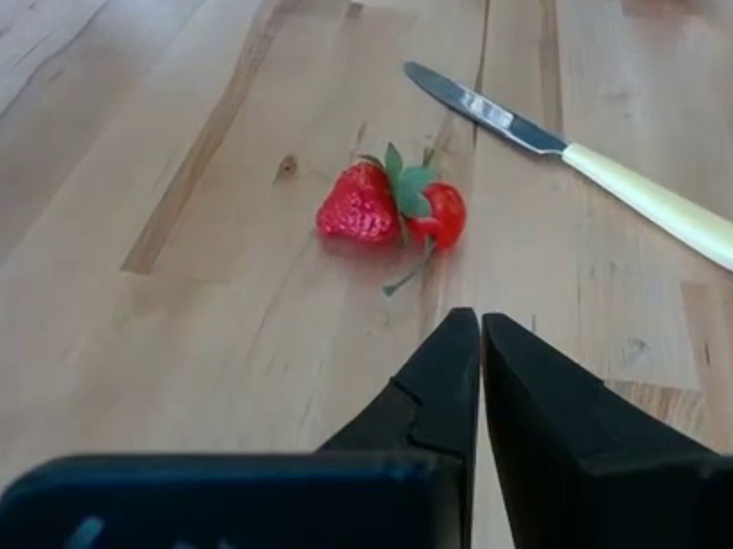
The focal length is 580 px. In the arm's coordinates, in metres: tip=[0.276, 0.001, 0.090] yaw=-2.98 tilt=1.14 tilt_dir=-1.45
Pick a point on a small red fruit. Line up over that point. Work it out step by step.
Small red fruit: at (441, 214)
Going straight down, the gripper lands at: (440, 508)
Gap right in the picture ~ -0.001 m
Gap up in the picture ~ 0.101 m
Picture right, in the arm's axes = (cos(yaw), sin(yaw)) = (cos(-2.98), sin(-2.98)) = (-0.987, -0.161)
Picture up, in the arm's axes = (-sin(yaw), cos(yaw)) = (0.161, -0.987)
Move = gap right * picture right + gap up * picture up = -0.001 * (-0.987, -0.161) + 0.101 * (0.161, -0.987) = (0.017, -0.100) m
Target = tip + move = (0.276, 0.001) + (0.017, -0.100) = (0.293, -0.099) m
Distance to move = sqrt(0.017**2 + (-0.100)**2) = 0.101 m
Lined up already (within 0.02 m)? 0.101 >= 0.02, so no
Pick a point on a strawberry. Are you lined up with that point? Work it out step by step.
Strawberry: at (361, 205)
Going straight down, the gripper lands at: (440, 508)
Gap right in the picture ~ -0.031 m
Gap up in the picture ~ 0.100 m
Picture right, in the arm's axes = (cos(yaw), sin(yaw)) = (cos(-2.98), sin(-2.98)) = (-0.987, -0.161)
Picture up, in the arm's axes = (-sin(yaw), cos(yaw)) = (0.161, -0.987)
Move = gap right * picture right + gap up * picture up = -0.031 * (-0.987, -0.161) + 0.100 * (0.161, -0.987) = (0.047, -0.094) m
Target = tip + move = (0.276, 0.001) + (0.047, -0.094) = (0.323, -0.093) m
Distance to move = sqrt(0.047**2 + (-0.094)**2) = 0.105 m
Lined up (within 0.02 m)? 0.105 >= 0.02, so no
